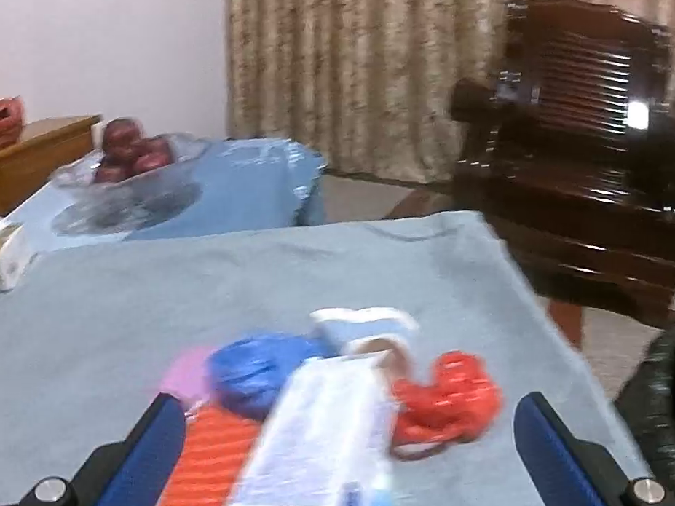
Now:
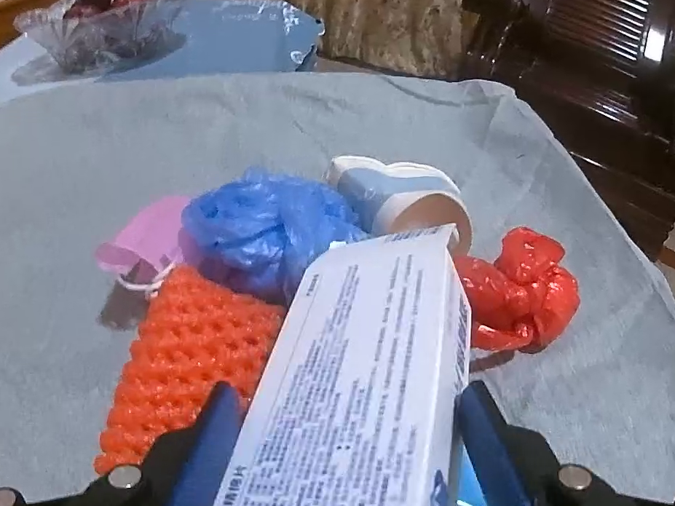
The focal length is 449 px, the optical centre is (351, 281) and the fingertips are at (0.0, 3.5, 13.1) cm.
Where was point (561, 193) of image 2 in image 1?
[503, 310]
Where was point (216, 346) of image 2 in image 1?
[229, 450]
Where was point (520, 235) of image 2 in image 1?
[448, 358]
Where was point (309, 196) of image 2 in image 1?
[291, 346]
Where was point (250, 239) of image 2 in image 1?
[249, 376]
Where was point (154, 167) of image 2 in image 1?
[182, 318]
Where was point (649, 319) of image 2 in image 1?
[570, 406]
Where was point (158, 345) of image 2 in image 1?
[193, 451]
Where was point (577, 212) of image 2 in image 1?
[516, 325]
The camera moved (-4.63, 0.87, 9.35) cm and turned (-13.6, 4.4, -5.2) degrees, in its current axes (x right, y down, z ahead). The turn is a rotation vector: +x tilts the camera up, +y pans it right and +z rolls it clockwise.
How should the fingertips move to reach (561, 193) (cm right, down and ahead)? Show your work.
In image 1: (503, 310)
Lens distortion: too large to triangulate
Estimated depth ≈ 30.4 cm
Right of the camera ≈ 15.6 cm
Down from the camera ≈ -6.6 cm
From the fingertips = (right, down, depth) − fingertips = (15.6, -6.6, 30.4) − (0.0, 3.5, 13.1) = (15.6, -10.1, 17.3) cm
Is that point where the fingertips would close? no
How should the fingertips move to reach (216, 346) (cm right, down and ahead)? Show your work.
In image 1: (229, 450)
Lens distortion: too large to triangulate
Estimated depth ≈ 15.2 cm
Right of the camera ≈ -4.8 cm
Down from the camera ≈ 2.3 cm
From the fingertips = (right, down, depth) − fingertips = (-4.8, 2.3, 15.2) − (0.0, 3.5, 13.1) = (-4.8, -1.2, 2.1) cm
Is that point where the fingertips would close? no
